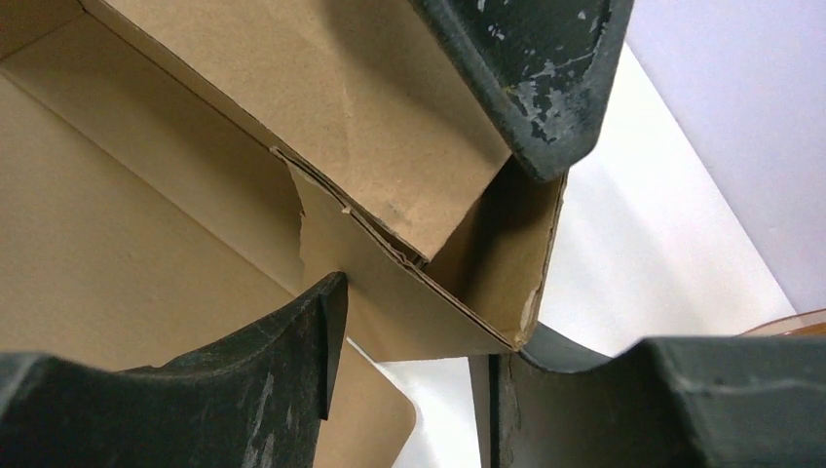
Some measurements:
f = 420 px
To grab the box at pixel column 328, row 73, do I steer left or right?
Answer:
left
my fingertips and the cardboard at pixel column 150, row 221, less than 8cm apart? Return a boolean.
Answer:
false
